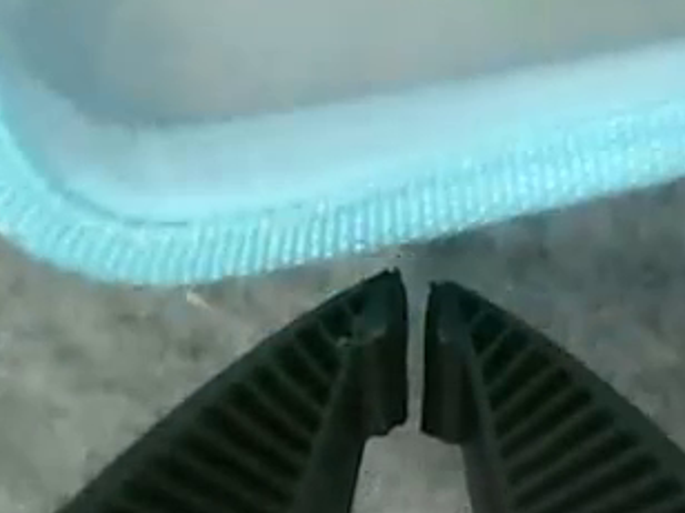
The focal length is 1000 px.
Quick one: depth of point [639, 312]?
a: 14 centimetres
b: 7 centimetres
a
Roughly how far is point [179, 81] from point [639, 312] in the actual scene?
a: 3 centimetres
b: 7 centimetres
b
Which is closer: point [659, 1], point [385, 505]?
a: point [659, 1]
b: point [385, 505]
a
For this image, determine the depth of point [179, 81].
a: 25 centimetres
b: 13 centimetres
b
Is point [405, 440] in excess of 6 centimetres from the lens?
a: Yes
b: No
a
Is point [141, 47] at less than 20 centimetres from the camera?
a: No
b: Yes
b
